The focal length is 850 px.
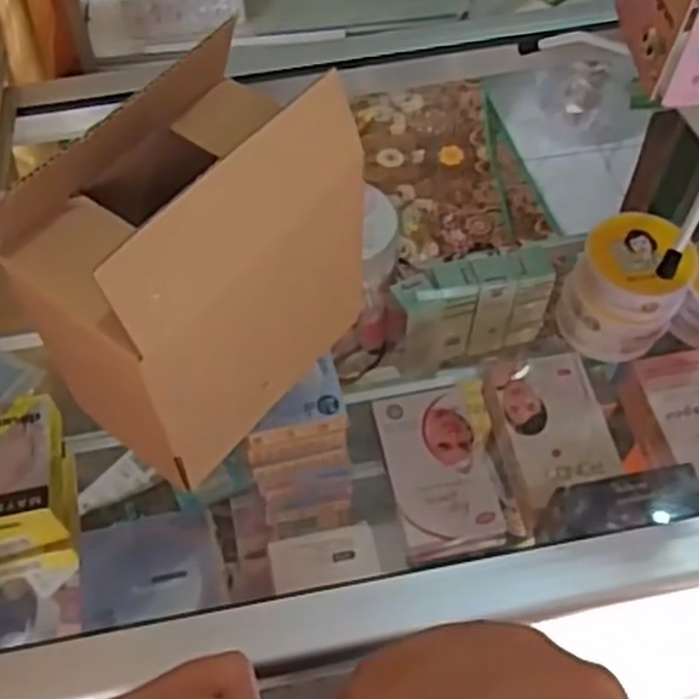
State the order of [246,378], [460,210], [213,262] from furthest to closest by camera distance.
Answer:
1. [460,210]
2. [246,378]
3. [213,262]

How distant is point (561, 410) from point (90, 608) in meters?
0.351

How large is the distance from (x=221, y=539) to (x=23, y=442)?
28.4 centimetres

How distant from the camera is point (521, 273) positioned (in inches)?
25.07

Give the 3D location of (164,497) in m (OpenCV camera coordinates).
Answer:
(-0.189, 0.149, 0.867)

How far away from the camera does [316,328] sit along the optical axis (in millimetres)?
407

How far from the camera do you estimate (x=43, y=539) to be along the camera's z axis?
0.582 meters

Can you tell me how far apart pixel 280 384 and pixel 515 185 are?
5.080ft

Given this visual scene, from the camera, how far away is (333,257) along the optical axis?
0.381 metres

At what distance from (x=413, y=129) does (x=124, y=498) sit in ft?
4.209

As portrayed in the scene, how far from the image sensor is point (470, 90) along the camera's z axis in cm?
191.7

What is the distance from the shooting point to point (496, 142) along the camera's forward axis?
1.908 meters

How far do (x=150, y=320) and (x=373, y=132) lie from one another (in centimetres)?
170.3

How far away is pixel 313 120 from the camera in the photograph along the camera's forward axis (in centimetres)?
31.8

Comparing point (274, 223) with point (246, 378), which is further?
point (246, 378)

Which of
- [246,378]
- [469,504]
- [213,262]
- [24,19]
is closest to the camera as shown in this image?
[213,262]

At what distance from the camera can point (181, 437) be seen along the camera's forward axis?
1.181ft

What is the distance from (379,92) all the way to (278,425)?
1.540 meters

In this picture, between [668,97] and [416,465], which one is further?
[416,465]

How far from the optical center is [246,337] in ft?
1.191

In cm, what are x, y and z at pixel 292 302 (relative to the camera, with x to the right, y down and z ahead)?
(-2.6, -2.1, 37.8)

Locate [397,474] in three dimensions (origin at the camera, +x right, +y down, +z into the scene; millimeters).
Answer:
(34, 89, 624)

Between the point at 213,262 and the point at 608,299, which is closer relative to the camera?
the point at 213,262
